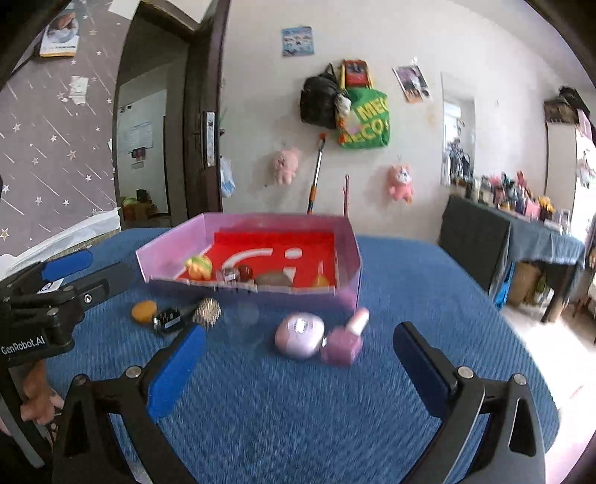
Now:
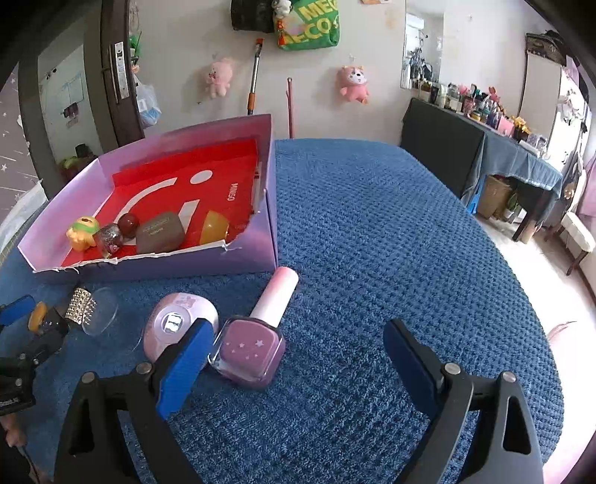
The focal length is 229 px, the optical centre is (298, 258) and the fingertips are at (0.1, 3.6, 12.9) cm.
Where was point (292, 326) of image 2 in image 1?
[364, 341]
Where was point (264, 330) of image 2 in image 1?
[354, 335]
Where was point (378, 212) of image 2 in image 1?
[415, 290]
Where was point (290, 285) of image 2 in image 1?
[365, 317]
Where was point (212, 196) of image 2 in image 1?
[305, 267]
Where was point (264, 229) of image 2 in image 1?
[355, 286]
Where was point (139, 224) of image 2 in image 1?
[253, 274]
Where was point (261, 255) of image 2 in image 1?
[349, 302]
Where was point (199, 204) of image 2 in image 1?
[297, 271]
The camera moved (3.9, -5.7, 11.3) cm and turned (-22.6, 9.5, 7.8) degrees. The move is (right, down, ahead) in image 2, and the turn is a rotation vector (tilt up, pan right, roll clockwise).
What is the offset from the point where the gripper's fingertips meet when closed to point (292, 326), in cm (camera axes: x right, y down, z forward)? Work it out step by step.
Same point in image 1: (364, 341)
Lens distortion: too large to triangulate
Depth ≈ 13.8 cm
Right of the camera = (x - centre x) × depth / focal length = (292 - 298) × 13.8 / 229 = -0.4 cm
Down from the camera = (y - centre y) × depth / focal length = (326 - 258) × 13.8 / 229 = 4.1 cm
From the fingertips = (right, down, depth) - fingertips = (-0.4, 4.1, 13.8) - (0.1, 3.6, 12.9) = (-0.5, 0.5, 0.9) cm
Would closing now pinch that exact spot? maybe
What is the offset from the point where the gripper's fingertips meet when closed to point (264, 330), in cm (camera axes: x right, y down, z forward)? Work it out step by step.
Same point in image 1: (354, 335)
Lens distortion: small
With the camera's turn undone = (354, 335) rotated by (22.6, -9.5, -7.8) degrees = (316, 236)
Shift in y = 236 - 330 = -94 px
Pixels from centre = 236 - 258 = -22 px
Depth = (focal length × move down - pixels from centre × move ahead) / shift = (229 × (-5.7) - (-22) × 11.3) / (-94) = (-1305.3 - (-248.6)) / (-94) = -1056.7 / (-94) = 11.2 cm
Right of the camera ≈ -1.8 cm
Down from the camera ≈ 3.8 cm
From the fingertips = (right, down, depth) - fingertips = (-1.8, 3.8, 11.2) - (0.1, 3.6, 12.9) = (-1.9, 0.2, -1.7) cm
Would closing now pinch that exact spot? yes
